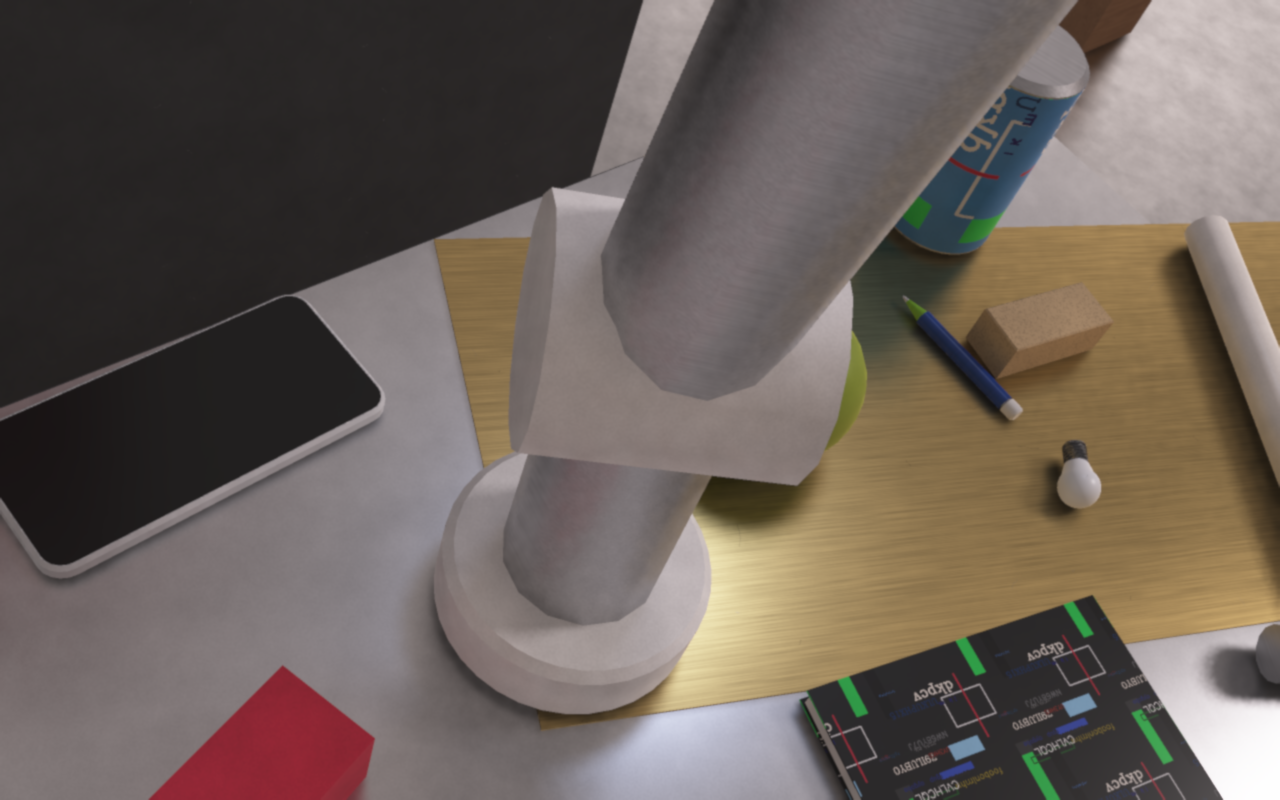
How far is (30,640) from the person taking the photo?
1.653 ft

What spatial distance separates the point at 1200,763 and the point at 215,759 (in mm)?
405

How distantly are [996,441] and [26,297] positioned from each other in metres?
0.640

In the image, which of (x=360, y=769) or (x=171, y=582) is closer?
(x=360, y=769)

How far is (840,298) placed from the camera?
407 mm

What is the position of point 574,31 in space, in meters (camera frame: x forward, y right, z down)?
(1.082, -0.052, -0.293)

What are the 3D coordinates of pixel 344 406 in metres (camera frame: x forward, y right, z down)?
(0.588, -0.128, 0.003)

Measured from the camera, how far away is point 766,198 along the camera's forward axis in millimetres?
303

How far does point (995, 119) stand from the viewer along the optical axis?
26.49 inches

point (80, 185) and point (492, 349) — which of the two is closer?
point (492, 349)

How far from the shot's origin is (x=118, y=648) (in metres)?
0.510

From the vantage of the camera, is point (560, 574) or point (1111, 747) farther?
point (1111, 747)

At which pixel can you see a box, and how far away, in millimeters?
[1038,329], 698 millimeters

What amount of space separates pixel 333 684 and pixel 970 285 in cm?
40.8

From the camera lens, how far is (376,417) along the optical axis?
59.6cm

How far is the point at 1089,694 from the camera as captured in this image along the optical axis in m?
0.591

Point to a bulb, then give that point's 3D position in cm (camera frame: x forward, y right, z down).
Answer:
(1077, 477), at (65.2, 21.0, 3.7)

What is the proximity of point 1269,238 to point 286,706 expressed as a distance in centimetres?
65.6

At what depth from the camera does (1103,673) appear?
1.966 ft
